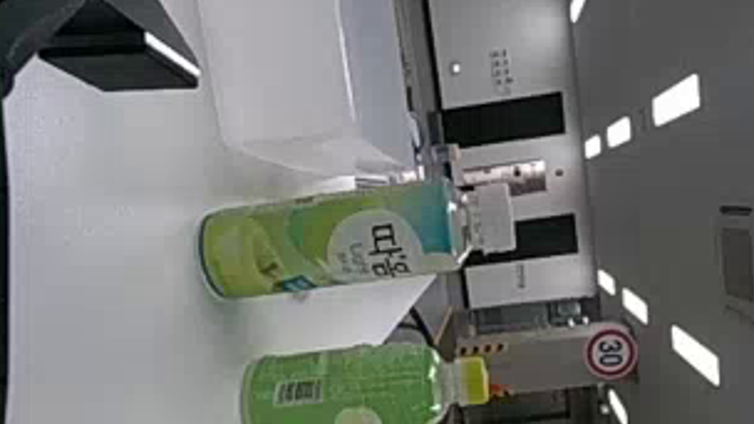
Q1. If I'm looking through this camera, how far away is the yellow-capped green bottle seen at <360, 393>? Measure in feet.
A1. 1.2 ft.

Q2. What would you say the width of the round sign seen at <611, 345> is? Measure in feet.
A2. 1.5 ft.

